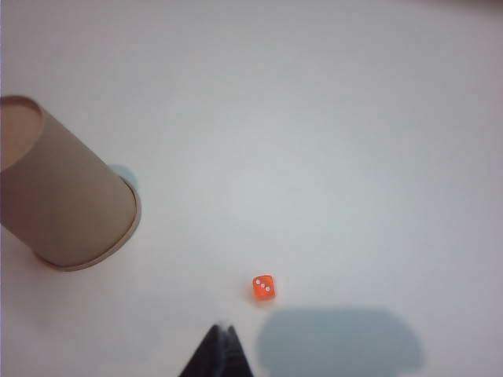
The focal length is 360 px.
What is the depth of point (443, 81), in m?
0.288
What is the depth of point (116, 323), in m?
0.216
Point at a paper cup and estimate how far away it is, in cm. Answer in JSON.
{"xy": [63, 197], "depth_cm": 19.1}
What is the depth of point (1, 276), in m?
0.238
